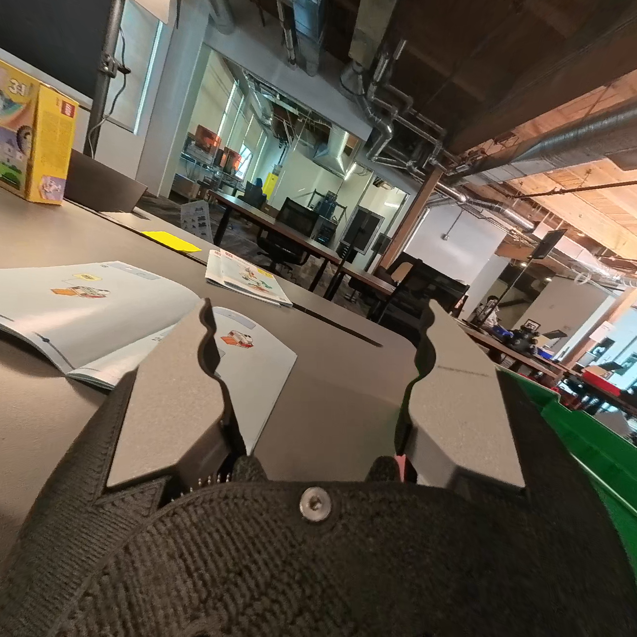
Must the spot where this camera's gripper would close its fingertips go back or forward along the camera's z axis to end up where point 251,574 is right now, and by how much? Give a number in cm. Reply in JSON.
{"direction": "back", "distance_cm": 11.1}

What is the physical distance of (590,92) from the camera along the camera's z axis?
2274mm

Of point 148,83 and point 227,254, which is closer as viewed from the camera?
point 227,254

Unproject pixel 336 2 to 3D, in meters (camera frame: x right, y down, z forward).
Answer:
(0.210, -3.740, 3.163)

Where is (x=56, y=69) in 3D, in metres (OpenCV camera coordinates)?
(-1.434, -1.362, 1.464)

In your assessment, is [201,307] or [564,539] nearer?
[564,539]

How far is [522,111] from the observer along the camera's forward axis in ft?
9.384

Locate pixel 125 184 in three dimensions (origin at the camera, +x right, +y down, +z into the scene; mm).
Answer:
(-380, -264, 526)

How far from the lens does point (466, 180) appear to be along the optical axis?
443.8 cm

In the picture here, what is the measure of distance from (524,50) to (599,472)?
433.6 centimetres

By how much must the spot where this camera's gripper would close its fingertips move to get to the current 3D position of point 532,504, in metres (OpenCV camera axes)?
(0.043, 0.051, -0.100)

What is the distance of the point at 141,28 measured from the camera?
3.507 m

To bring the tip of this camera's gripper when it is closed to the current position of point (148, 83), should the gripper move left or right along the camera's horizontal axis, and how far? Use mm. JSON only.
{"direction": "left", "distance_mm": 2481}

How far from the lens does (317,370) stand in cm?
32.4

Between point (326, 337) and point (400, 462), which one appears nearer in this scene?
point (400, 462)

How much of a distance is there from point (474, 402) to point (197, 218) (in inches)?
102.51

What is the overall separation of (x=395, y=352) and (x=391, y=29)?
165.40 inches

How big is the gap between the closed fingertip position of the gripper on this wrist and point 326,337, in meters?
0.283

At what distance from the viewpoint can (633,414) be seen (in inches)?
114.26

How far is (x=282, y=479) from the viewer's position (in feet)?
0.569

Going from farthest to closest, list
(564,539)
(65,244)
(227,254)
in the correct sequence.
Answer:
(227,254) → (65,244) → (564,539)

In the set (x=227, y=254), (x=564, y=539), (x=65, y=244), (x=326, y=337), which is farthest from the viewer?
(x=227, y=254)

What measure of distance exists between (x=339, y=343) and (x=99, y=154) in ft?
16.436

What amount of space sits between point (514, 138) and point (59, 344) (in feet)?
16.992

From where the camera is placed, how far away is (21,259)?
24.4cm

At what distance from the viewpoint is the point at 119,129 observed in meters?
3.819

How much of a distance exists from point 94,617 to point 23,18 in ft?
7.429
